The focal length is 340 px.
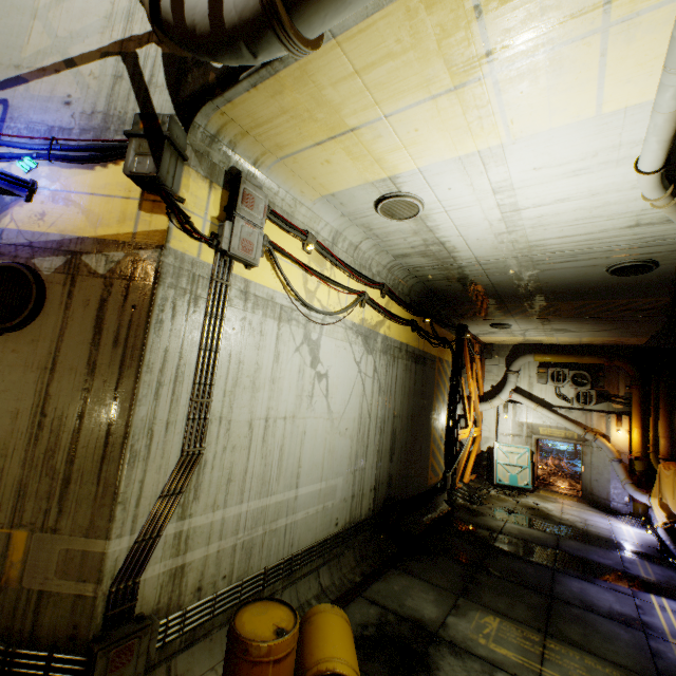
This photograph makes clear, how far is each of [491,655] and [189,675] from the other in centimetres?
452

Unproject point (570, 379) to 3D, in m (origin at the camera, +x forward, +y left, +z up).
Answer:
(15.84, -10.91, -1.95)

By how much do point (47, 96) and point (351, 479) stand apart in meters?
8.05

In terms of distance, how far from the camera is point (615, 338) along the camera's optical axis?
46.3 feet

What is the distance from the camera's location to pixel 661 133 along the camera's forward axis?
3.50 m

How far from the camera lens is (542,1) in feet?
8.89

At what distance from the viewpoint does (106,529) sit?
3.61 meters

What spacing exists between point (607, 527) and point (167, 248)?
16267 millimetres

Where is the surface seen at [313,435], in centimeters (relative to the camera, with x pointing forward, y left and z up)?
(638, 47, -185)

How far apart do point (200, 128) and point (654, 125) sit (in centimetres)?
508

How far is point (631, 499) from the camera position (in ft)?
47.3

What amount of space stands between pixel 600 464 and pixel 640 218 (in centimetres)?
1394

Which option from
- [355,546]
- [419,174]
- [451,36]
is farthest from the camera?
[355,546]

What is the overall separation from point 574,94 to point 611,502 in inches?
677

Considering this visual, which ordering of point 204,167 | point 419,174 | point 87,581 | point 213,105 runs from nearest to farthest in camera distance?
point 87,581
point 213,105
point 204,167
point 419,174

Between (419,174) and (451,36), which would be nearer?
(451,36)

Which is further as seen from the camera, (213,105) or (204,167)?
(204,167)

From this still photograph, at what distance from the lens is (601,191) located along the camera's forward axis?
494cm

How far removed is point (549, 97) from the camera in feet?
11.6

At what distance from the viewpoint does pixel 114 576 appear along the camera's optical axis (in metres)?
3.64

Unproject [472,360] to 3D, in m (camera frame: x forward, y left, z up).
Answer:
(16.61, -6.62, -1.12)

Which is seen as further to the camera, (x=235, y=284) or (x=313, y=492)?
(x=313, y=492)

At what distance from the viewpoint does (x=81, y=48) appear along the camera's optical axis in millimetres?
4422
